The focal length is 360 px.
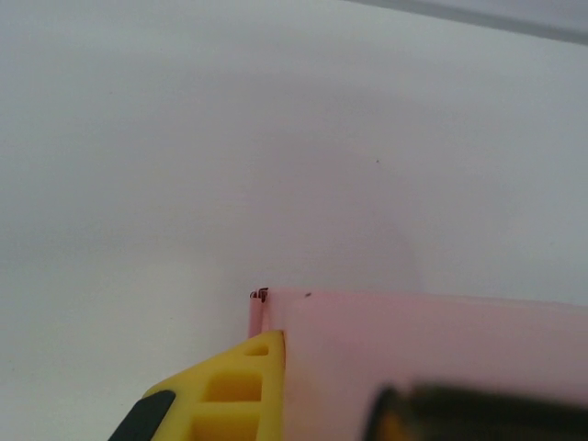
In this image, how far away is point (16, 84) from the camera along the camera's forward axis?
0.776 feet

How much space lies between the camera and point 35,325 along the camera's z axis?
0.20 m

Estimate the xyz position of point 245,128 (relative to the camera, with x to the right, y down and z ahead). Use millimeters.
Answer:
(-34, -69, 268)

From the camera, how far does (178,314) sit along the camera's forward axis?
8.49 inches

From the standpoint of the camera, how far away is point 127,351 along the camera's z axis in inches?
7.99

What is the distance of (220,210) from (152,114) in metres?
0.09

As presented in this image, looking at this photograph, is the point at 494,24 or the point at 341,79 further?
the point at 494,24

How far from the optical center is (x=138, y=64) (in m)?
0.26

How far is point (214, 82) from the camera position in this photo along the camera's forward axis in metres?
0.27

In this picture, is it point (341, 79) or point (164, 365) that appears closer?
point (164, 365)

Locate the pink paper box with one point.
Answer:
[432,341]

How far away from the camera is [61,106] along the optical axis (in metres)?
0.24

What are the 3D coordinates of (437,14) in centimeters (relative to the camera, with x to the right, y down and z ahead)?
(15.0, -21.1, 36.5)

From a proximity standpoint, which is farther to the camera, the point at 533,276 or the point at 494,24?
the point at 494,24

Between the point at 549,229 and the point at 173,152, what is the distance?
0.31 m

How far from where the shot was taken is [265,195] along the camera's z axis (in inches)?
10.01

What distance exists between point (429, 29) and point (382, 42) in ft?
0.20

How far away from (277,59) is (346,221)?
0.482 feet
